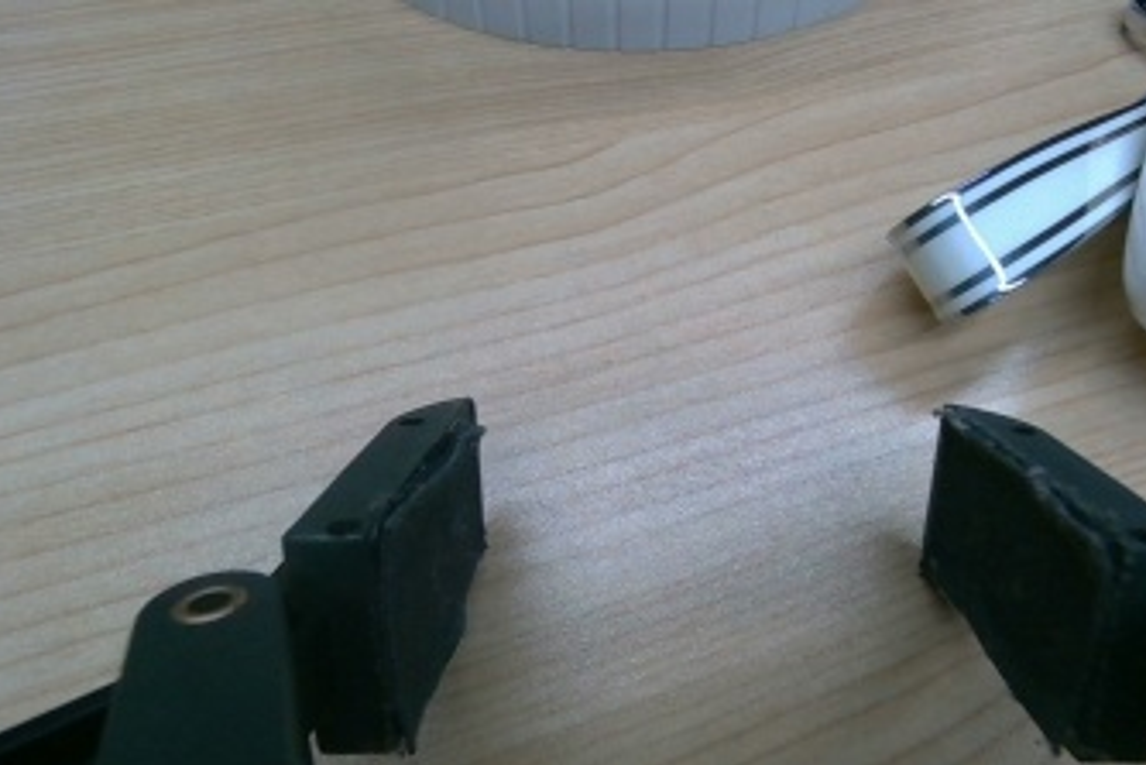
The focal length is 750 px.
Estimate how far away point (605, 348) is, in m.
0.123
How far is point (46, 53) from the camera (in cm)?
16.1
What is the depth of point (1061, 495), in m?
0.069
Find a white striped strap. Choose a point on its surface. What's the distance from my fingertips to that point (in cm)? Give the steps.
Where the fingertips would meet: pixel (698, 461), depth ≈ 11.4 cm
White striped strap: pixel (1034, 200), depth ≈ 11.3 cm
Ahead = object depth − fingertip depth = 11.3 − 11.4 = -0.1 cm
Right of the fingertips ≈ 5.1 cm
Down from the fingertips ≈ -4.0 cm
Straight-line distance = √(ahead² + right² + down²) = √((-0.1)² + 5.1² + (-4.0)²) = 6.5 cm
